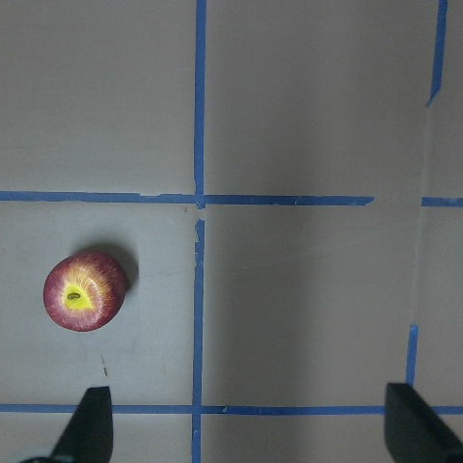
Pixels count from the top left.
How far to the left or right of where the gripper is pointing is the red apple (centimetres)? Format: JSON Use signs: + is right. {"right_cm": -13.3}
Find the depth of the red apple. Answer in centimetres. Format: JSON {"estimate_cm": 42.2}
